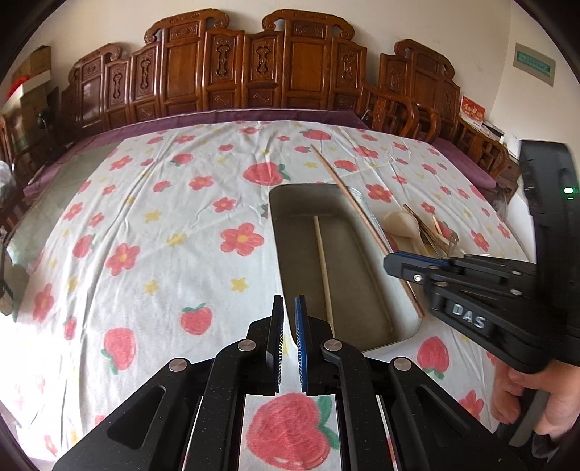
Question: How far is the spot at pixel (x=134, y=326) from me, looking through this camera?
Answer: 188 mm or so.

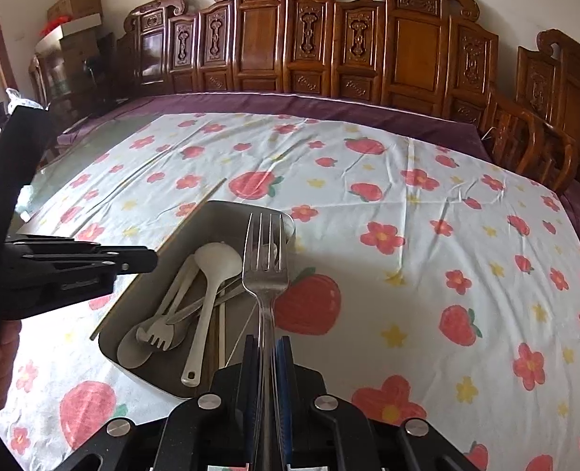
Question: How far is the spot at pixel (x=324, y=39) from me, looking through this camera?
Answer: 1059 mm or so.

